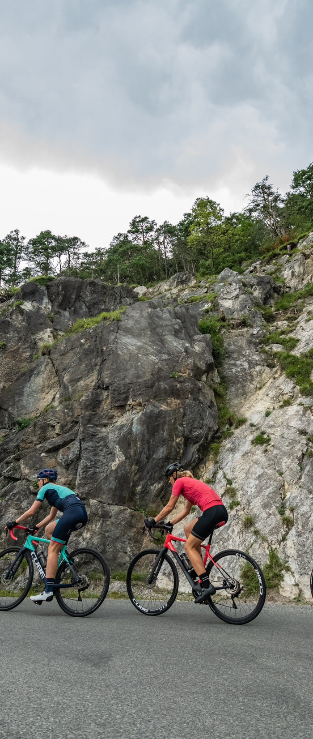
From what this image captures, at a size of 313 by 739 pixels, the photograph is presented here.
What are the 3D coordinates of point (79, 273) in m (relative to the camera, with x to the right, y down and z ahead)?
(-11.29, -14.07, 59.50)

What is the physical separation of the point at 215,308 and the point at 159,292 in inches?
985

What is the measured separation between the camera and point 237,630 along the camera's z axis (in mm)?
5219

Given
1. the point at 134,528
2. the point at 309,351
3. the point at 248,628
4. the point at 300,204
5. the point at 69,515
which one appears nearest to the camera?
the point at 248,628

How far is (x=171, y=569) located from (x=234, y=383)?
12.1 meters

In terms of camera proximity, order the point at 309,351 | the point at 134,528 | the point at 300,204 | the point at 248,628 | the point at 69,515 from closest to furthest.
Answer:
the point at 248,628
the point at 69,515
the point at 134,528
the point at 309,351
the point at 300,204

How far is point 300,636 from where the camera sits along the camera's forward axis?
4.96 meters

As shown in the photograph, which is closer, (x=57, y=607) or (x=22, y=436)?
(x=57, y=607)

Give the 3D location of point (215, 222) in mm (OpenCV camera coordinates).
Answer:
(6825, -17023, 47188)

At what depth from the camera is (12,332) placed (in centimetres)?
2144

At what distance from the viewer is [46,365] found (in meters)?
19.5

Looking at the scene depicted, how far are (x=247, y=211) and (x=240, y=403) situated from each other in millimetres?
39830

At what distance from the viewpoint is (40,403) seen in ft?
60.7

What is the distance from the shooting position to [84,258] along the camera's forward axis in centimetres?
6362

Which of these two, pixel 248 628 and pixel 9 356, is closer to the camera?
pixel 248 628

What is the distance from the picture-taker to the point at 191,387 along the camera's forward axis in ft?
49.8

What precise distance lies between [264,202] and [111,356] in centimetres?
4180

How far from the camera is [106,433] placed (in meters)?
14.2

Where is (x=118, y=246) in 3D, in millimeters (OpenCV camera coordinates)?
(-5823, -18951, 62656)

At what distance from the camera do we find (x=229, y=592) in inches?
229

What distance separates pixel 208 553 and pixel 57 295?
21204mm

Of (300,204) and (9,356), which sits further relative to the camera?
(300,204)

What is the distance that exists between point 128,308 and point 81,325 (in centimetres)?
294
